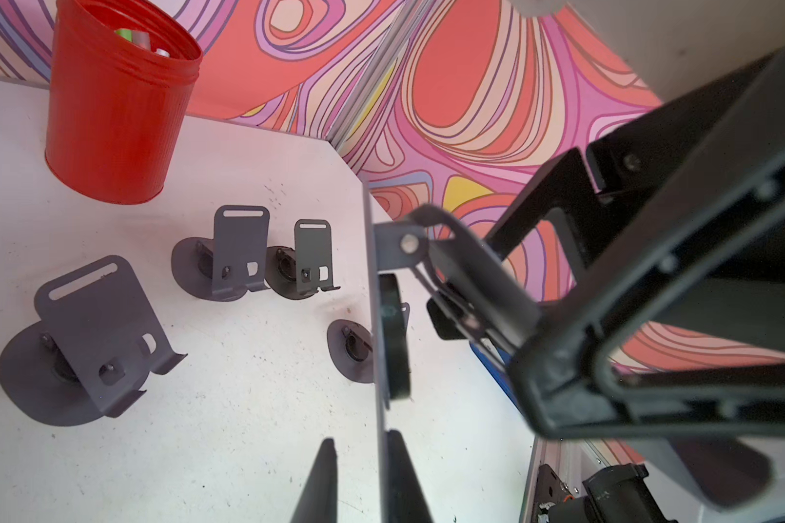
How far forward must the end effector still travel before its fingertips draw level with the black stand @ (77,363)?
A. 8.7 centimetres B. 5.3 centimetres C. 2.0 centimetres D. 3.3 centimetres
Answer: A
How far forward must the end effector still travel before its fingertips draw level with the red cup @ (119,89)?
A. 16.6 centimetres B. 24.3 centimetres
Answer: B
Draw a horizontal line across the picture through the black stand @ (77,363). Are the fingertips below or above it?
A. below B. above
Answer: A
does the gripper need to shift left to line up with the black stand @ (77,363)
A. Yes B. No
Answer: A
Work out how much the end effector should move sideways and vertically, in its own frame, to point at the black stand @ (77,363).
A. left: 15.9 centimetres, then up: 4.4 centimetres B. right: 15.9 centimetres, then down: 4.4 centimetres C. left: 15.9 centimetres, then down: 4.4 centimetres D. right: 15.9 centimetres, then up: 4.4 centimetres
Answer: C
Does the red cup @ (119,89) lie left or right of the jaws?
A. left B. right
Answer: A
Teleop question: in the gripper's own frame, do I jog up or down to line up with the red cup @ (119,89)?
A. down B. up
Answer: B
